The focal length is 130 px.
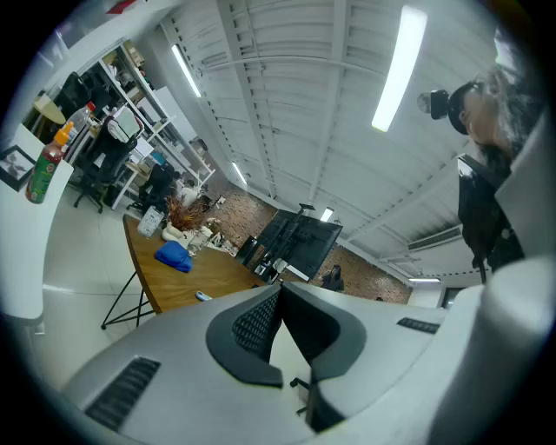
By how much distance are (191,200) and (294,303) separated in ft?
9.40

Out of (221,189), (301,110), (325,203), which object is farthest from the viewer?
(221,189)

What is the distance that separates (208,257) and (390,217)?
114.83 inches

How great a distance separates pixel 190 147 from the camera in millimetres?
2540

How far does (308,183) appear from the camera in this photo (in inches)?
121.42

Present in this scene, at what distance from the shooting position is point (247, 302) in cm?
7.5

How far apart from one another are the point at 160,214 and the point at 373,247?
464.0 cm

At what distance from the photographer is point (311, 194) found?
316.2cm

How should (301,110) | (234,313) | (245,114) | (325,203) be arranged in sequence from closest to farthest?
(234,313)
(301,110)
(245,114)
(325,203)

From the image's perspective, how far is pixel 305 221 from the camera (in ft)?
5.72

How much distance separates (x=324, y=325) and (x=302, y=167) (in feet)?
9.70

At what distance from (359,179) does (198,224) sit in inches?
97.61

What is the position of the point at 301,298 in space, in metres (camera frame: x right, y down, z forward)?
(0.015, 0.051, 0.079)

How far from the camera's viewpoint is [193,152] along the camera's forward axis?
105.11 inches

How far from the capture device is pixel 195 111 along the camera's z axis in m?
2.32

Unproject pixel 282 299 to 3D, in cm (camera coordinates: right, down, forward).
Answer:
(0.3, 6.4, 9.8)

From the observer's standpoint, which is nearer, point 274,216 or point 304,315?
point 304,315

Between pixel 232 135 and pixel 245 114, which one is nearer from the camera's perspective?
pixel 245 114

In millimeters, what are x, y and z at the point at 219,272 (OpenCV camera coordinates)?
(-322, 277, 647)

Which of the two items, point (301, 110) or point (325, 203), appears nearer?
point (301, 110)

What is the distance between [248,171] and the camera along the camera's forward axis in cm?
422.2

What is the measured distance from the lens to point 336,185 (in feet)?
8.41

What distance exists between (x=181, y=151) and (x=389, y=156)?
426.8 centimetres
